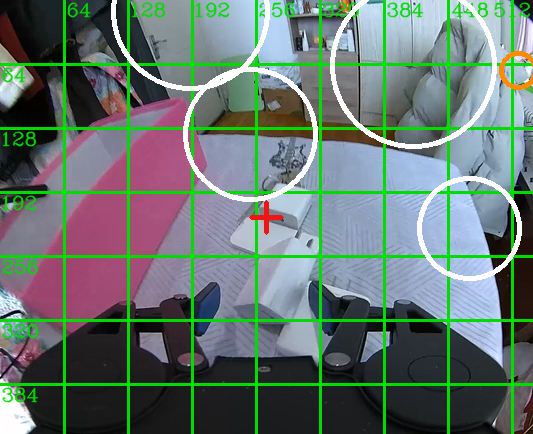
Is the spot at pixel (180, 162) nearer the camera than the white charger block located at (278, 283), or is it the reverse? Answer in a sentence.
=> I'd say the white charger block located at (278, 283).
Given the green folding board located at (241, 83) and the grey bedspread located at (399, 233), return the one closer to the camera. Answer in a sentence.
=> The closer one is the grey bedspread.
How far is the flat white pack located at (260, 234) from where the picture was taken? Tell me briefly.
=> Close to 25.1 centimeters.
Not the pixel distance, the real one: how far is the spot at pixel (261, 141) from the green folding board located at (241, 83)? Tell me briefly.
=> Estimated: 216.1 centimeters.
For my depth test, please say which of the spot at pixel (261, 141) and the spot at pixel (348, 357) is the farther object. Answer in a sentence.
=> The farther one is the spot at pixel (261, 141).
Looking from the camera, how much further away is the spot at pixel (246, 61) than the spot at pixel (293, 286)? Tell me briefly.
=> Roughly 173.3 centimeters farther from the camera.
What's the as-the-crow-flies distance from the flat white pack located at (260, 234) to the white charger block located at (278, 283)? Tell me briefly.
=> Just about 9.3 centimeters.
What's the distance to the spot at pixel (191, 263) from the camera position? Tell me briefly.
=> 24.4 centimeters or so.
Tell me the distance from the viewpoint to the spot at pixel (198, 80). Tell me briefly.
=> Roughly 185.0 centimeters from the viewpoint.
